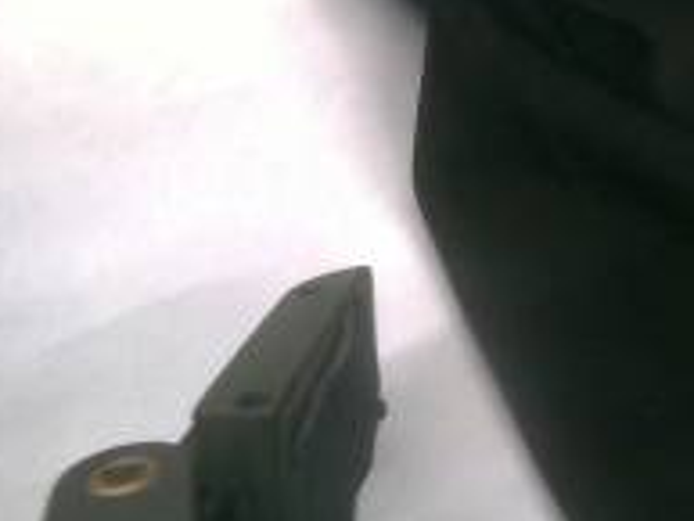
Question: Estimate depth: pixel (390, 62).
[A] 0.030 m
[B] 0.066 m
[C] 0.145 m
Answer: [C] 0.145 m

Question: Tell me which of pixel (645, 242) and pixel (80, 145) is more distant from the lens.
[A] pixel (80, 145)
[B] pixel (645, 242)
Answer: [A] pixel (80, 145)

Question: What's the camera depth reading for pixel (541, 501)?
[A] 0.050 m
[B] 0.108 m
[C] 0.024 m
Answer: [B] 0.108 m

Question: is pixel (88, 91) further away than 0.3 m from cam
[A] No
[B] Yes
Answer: [A] No

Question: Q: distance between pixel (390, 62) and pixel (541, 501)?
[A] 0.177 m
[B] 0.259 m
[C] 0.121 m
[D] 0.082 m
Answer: [D] 0.082 m

